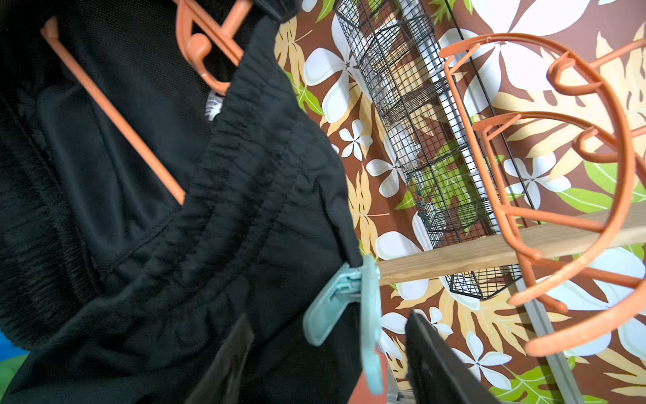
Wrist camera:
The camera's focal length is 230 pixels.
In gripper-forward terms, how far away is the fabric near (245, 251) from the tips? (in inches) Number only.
1.1
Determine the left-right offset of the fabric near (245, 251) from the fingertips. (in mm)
left 43
